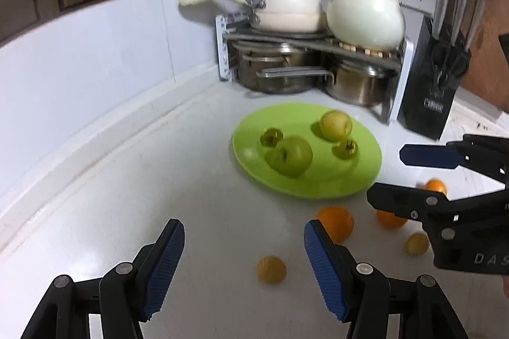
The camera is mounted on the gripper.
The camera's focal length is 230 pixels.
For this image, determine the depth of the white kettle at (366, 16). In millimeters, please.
285 millimeters
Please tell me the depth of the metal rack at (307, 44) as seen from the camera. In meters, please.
0.374 meters
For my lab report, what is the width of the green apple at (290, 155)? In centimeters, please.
5.2 centimeters
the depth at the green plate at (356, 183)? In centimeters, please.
26.0 centimeters
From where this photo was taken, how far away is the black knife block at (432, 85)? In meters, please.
0.302 meters
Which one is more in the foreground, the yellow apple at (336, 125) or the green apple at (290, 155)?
the green apple
